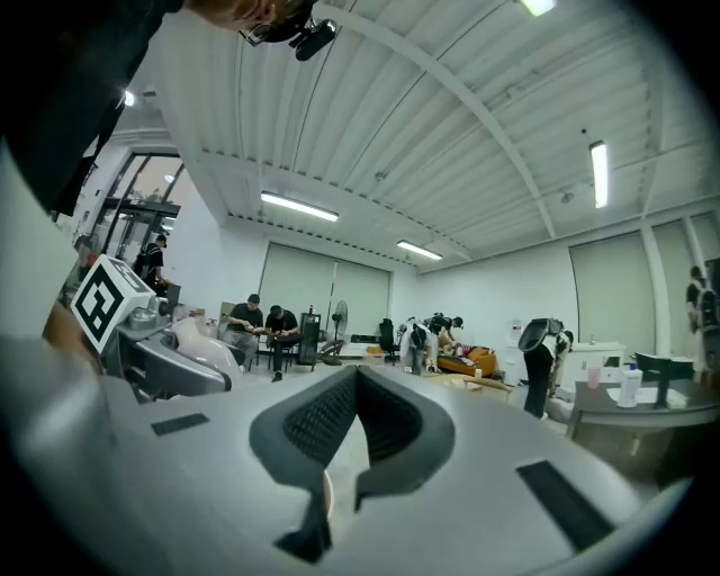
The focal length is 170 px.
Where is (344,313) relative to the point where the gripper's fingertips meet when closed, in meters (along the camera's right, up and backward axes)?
(-0.347, -0.581, -3.557)

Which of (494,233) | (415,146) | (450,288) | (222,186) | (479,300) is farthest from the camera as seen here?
(450,288)

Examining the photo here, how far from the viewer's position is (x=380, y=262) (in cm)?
483.7

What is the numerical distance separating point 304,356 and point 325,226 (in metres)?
2.733

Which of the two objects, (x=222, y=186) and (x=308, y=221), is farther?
(x=308, y=221)

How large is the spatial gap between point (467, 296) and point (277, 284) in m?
4.577

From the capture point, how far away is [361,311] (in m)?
4.573

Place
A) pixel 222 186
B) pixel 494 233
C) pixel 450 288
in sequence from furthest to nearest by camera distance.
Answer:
pixel 450 288 → pixel 494 233 → pixel 222 186

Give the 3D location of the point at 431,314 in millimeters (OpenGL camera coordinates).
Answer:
(2027, -869, -4649)

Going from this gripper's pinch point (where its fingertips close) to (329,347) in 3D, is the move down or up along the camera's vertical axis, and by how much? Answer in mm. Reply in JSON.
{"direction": "down", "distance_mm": 1054}

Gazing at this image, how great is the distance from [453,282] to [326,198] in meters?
3.695

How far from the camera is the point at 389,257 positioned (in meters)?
4.894

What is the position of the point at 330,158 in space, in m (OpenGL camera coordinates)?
(-0.375, 1.541, -1.779)

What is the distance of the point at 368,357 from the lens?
3.793 metres

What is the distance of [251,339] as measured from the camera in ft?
7.418

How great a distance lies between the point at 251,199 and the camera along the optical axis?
2.637m

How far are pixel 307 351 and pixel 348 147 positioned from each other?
11.250ft

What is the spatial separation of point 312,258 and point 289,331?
2117mm

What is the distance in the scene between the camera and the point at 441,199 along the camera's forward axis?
7.307 feet

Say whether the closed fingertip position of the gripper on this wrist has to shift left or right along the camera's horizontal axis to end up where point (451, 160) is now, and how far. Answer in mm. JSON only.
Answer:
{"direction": "right", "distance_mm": 1035}

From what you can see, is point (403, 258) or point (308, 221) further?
point (403, 258)

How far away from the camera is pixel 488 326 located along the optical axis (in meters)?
3.133

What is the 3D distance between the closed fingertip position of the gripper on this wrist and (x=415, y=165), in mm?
2306

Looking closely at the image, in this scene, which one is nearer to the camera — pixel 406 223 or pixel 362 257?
pixel 406 223

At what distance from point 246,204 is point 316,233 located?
166.0 cm

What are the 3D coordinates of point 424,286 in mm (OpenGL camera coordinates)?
(1966, -62, -5062)

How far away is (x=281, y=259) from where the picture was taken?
152.55 inches
